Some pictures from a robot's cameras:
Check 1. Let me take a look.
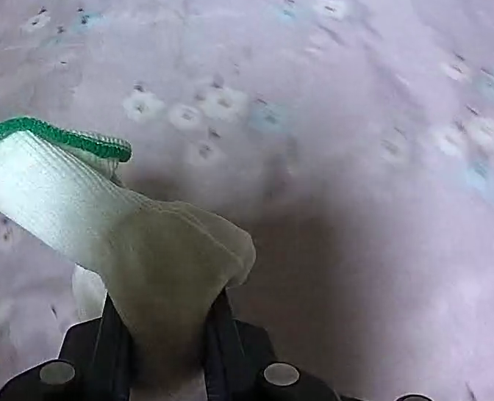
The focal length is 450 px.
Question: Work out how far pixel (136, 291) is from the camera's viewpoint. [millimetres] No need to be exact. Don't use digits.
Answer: Ninety-nine millimetres

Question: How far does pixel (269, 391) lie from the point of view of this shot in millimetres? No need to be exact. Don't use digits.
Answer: Seventy-six millimetres

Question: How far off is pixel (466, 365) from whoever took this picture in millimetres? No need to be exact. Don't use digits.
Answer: One hundred eighty-one millimetres

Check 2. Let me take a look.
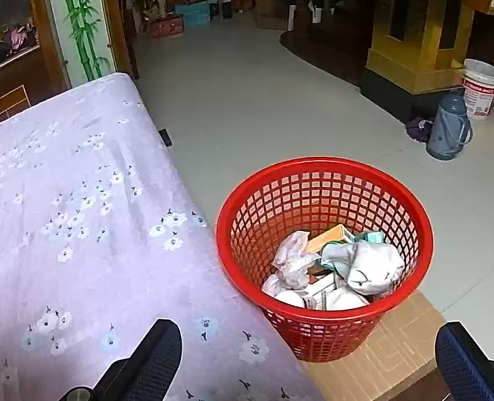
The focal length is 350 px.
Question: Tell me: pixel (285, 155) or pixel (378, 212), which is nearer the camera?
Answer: Pixel (378, 212)

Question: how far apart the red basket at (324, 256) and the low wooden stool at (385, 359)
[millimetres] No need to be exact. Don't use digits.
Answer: One hundred sixty-one millimetres

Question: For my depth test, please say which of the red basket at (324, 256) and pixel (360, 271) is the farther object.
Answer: The red basket at (324, 256)

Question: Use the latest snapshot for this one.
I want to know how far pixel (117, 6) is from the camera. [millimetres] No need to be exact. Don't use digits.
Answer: One thousand fifty-four millimetres

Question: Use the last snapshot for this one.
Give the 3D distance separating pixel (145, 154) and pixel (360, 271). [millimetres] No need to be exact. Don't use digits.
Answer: Three hundred forty-two millimetres

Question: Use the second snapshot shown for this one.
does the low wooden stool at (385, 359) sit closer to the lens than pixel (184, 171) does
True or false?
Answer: True

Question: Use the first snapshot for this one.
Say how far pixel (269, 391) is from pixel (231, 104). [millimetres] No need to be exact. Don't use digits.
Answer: Two hundred one millimetres

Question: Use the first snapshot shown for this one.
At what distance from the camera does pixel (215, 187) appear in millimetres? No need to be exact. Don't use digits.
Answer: Two hundred thirty-three millimetres

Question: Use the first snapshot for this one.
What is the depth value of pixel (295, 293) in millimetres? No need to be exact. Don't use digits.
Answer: Two hundred five millimetres

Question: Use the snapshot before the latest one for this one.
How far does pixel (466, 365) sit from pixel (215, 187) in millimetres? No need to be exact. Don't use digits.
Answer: One hundred fifty-five millimetres

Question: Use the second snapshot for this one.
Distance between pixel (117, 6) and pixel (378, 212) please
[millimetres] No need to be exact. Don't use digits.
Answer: One thousand one hundred fifty-one millimetres

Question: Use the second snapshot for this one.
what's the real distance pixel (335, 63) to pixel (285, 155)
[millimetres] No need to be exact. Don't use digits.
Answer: One thousand two hundred twelve millimetres

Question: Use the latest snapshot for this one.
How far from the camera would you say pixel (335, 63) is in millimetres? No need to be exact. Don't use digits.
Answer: Two thousand five hundred twenty-two millimetres

